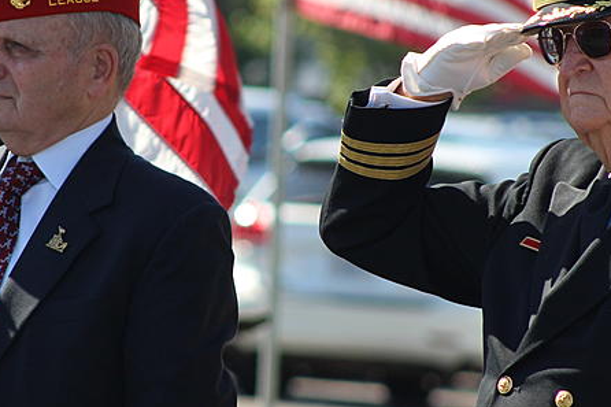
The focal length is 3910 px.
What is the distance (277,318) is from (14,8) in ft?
34.4

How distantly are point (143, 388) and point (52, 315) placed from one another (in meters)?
0.23

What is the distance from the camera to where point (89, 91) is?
7.14m

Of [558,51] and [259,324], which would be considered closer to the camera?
[558,51]

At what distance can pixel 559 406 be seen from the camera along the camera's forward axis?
636 cm

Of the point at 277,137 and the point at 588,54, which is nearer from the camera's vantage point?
the point at 588,54

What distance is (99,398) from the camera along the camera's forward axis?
6679mm

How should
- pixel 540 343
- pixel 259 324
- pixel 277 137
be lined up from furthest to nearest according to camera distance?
pixel 259 324 → pixel 277 137 → pixel 540 343

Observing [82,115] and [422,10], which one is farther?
[422,10]

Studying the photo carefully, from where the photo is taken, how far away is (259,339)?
2980 centimetres

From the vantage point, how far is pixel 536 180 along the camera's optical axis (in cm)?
715

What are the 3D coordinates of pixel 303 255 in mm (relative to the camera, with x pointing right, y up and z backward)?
(-15, -382, -28722)

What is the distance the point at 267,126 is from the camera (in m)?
35.7

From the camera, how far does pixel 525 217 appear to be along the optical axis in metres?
7.00

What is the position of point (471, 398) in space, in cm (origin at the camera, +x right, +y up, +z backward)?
(134, -157, -3164)

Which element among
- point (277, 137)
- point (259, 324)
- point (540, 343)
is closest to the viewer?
point (540, 343)

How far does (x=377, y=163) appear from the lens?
23.6 feet

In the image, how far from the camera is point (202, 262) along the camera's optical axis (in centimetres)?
681

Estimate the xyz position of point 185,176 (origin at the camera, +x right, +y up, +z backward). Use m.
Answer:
(-0.33, 0.08, -10.80)

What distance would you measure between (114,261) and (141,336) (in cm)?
18

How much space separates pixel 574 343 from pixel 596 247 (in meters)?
0.19

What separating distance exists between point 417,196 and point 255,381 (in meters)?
23.4

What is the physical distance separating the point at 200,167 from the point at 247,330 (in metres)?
17.1
